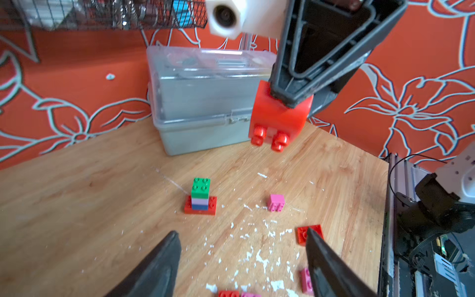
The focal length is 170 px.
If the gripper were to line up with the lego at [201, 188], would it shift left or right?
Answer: Left
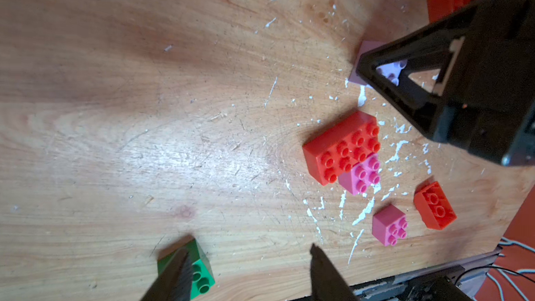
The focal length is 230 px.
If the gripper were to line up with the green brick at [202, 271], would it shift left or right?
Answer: Left
